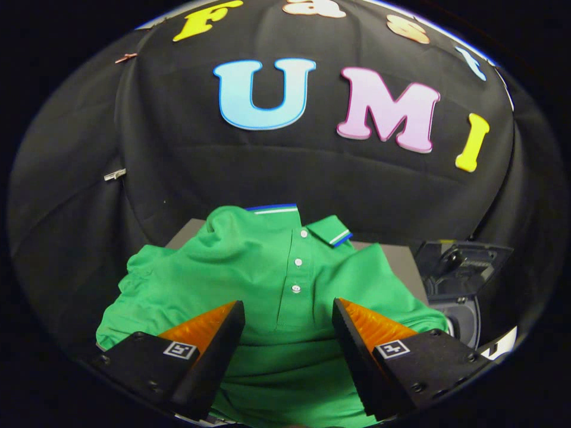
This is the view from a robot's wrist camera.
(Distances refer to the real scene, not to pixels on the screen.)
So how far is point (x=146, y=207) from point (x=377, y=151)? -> 39.8 inches
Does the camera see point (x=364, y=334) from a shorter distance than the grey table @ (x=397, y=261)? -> yes
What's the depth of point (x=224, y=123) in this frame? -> 22.4 inches
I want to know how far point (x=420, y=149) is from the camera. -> 21.8 inches
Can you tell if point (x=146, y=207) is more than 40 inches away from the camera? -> no
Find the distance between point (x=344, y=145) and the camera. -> 23.6 inches
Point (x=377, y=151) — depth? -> 23.4 inches
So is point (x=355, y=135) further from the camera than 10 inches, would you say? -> yes
